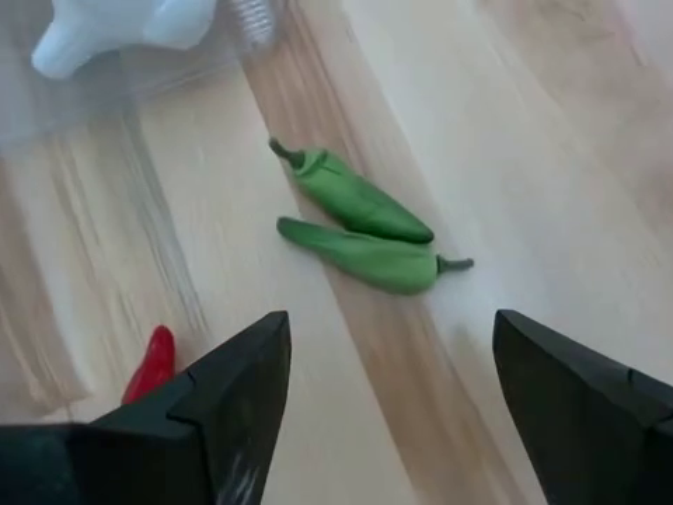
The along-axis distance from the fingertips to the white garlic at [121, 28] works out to 71mm.
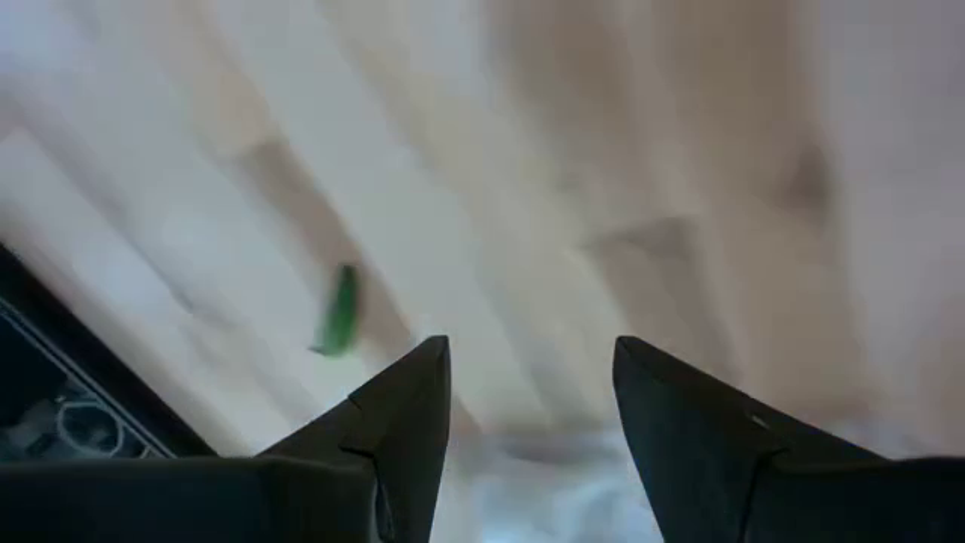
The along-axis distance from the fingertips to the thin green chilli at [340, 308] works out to 116mm.
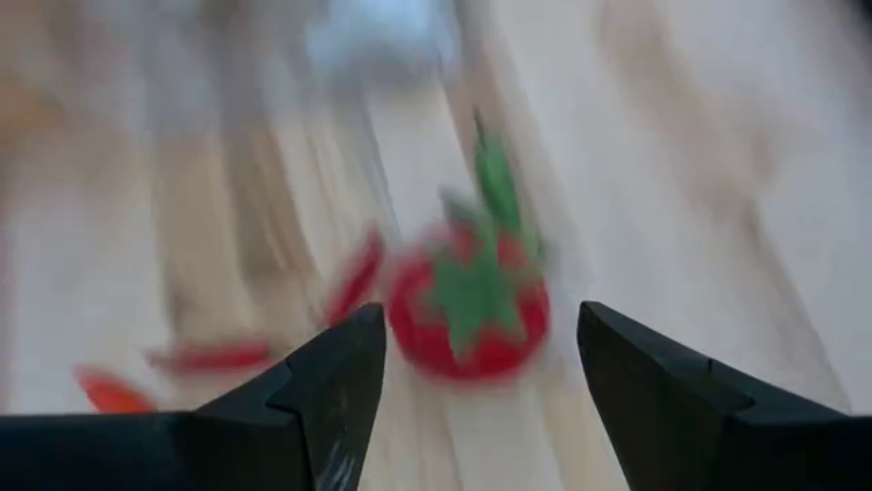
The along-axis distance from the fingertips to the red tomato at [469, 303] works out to 50mm.
